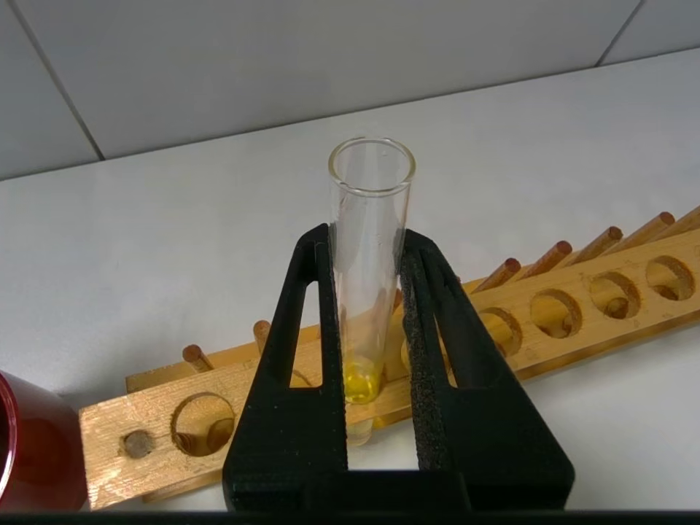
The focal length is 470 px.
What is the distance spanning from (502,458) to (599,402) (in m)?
0.241

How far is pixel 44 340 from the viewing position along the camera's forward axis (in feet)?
0.844

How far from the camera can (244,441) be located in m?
0.073

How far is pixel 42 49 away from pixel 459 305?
255mm

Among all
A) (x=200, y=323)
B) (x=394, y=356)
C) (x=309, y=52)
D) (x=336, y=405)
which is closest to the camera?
(x=336, y=405)

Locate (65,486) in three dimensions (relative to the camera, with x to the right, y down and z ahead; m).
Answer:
(-0.122, 0.096, 0.195)

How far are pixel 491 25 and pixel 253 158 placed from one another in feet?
0.610

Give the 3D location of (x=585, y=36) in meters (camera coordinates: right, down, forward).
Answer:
(0.179, -0.172, 0.363)

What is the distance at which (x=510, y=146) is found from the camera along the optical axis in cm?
35.2

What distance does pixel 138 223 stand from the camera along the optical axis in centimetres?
29.6

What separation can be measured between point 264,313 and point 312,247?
0.532 feet

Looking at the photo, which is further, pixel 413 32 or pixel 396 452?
pixel 413 32

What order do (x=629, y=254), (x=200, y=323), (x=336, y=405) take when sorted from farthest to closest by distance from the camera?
(x=200, y=323), (x=629, y=254), (x=336, y=405)

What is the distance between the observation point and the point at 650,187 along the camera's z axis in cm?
34.7

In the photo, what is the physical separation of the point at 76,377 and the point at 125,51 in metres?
0.181

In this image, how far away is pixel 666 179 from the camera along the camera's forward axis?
35.2 cm

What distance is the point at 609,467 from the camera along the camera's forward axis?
258 millimetres

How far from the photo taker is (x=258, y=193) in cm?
31.4

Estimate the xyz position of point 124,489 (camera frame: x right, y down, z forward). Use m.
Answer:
(-0.076, 0.077, 0.155)

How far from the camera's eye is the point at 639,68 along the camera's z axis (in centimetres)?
40.5

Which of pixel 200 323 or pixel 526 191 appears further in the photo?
pixel 526 191

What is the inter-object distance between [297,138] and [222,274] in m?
0.118

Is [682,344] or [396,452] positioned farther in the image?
[682,344]
